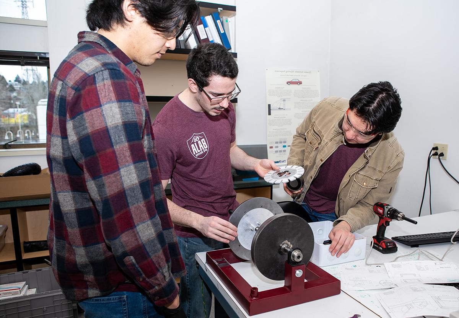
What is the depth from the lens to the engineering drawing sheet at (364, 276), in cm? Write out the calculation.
Edges: (341, 287), (394, 283)
Real span across the line of sight: about 20.8 cm
Span in pixels = sqrt((394 - 341)^2 + (287 - 283)^2) = 53 px
Focal length: about 300 px
Distance = focal length * real span / span in pixels = 300 * 20.8 / 53 = 117.7 cm
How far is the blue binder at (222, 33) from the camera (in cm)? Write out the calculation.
Edges: (214, 12), (228, 50)
Real span across the line of sight: about 33.6 cm
Span in pixels = sqrt((228 - 214)^2 + (50 - 12)^2) = 40 px
Distance = focal length * real span / span in pixels = 300 * 33.6 / 40 = 252.0 cm
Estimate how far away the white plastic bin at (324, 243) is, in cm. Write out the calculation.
Edges: (314, 243), (368, 243)
Real span across the line of sight: about 23.5 cm
Span in pixels = 368 - 314 = 54 px
Distance = focal length * real span / span in pixels = 300 * 23.5 / 54 = 130.6 cm
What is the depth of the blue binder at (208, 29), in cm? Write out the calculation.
Edges: (201, 16), (212, 42)
Real span across the line of sight: about 23.5 cm
Span in pixels = sqrt((212 - 201)^2 + (42 - 16)^2) = 28 px
Distance = focal length * real span / span in pixels = 300 * 23.5 / 28 = 251.8 cm
